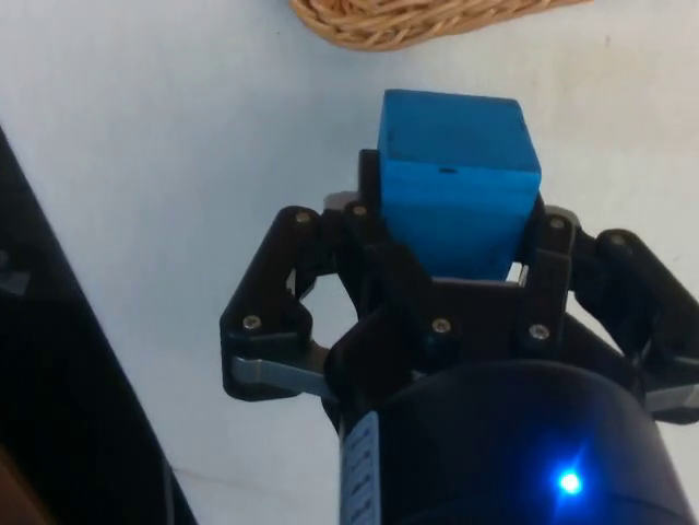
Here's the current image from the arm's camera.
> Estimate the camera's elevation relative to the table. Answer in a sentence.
It's 321 millimetres up.
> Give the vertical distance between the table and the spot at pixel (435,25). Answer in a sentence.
Its height is 58 millimetres.
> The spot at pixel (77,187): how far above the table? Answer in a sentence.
It's 0 millimetres up.
